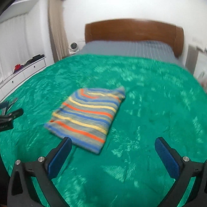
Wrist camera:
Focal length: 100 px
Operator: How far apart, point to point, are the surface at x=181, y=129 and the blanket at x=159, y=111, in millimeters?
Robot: 97
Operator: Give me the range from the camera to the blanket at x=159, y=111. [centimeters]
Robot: 28.9
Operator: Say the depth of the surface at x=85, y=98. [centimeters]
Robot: 36.0
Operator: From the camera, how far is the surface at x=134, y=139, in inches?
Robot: 9.0
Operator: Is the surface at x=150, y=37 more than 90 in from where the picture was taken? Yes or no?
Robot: No
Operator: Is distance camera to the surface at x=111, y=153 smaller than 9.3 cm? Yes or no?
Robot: No
